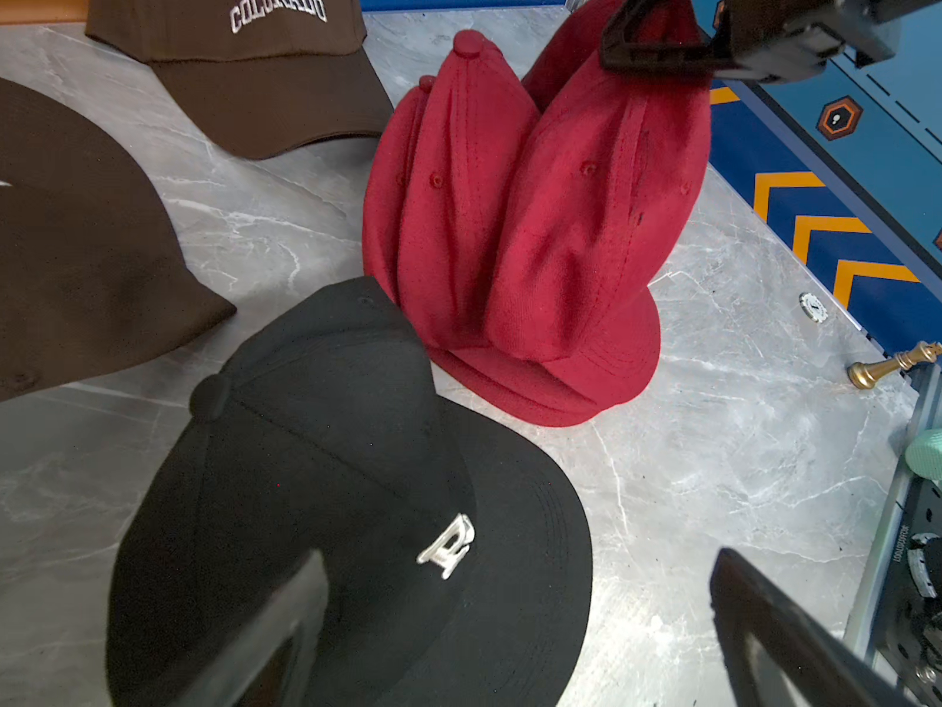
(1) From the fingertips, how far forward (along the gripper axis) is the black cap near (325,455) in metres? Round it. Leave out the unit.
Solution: 0.05
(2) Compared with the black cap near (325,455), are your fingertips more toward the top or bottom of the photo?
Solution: bottom
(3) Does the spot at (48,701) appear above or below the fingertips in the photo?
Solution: below
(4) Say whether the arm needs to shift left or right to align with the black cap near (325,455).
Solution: left
